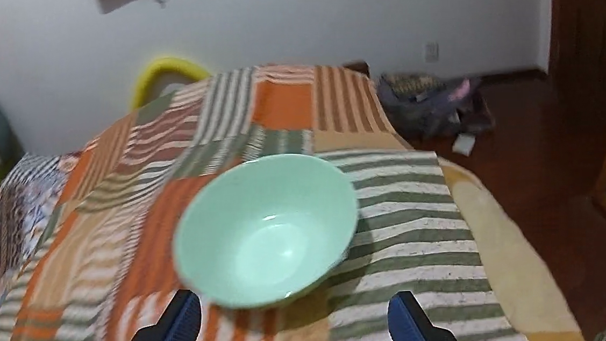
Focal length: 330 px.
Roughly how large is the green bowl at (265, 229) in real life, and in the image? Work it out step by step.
Actual size ≈ 14.8 cm
Edges: (173, 257), (358, 205)
Apparent size = √((358 - 173)² + (257 - 205)²) = 192 px
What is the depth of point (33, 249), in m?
0.619
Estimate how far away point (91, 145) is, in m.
0.728
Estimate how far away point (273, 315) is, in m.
0.244
